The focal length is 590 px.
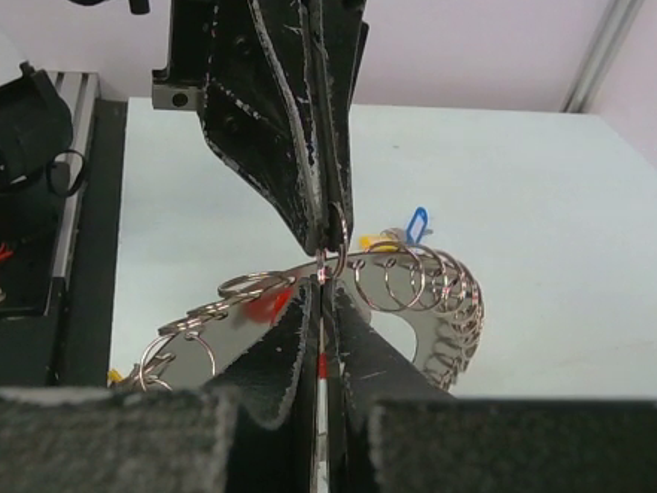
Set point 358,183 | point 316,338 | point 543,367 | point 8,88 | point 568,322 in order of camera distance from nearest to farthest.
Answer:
1. point 316,338
2. point 8,88
3. point 543,367
4. point 568,322
5. point 358,183

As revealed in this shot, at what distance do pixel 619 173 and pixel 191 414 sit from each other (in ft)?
2.752

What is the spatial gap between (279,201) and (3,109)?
32.6 cm

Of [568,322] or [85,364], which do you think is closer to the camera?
[85,364]

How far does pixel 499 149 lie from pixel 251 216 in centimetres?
36.7

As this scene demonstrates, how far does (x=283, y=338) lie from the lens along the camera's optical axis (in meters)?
0.102

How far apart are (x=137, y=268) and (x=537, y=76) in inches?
26.42

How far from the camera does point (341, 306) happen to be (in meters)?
0.122

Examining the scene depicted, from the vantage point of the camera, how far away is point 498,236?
0.632m

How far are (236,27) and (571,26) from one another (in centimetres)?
78.6

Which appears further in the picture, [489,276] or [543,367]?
[489,276]

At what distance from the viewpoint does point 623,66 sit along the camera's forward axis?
0.824 metres

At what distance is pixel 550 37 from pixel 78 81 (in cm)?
66.0

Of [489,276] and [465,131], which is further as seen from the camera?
[465,131]

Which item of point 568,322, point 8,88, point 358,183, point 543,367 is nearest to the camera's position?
point 8,88

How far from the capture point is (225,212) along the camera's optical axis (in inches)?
23.28

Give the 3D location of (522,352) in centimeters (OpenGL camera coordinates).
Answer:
(17.0, -9.3, -51.4)

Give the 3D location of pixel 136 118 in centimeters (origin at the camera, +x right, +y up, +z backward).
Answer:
(-23.2, 15.5, -69.7)

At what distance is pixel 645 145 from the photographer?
0.791m

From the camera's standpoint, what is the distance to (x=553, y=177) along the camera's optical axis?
2.409ft

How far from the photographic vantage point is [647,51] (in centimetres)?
78.2

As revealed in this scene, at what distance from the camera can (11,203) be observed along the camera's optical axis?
0.468 metres

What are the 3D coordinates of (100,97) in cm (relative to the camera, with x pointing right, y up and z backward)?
(-29.9, 19.6, -75.5)
